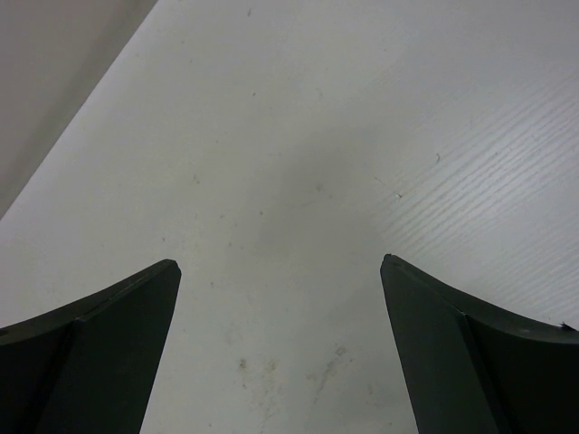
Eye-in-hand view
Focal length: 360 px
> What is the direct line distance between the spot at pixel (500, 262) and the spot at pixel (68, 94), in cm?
roughly 57.7 cm
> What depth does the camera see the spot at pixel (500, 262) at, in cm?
roughly 22.4 cm
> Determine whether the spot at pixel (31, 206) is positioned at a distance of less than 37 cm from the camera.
no
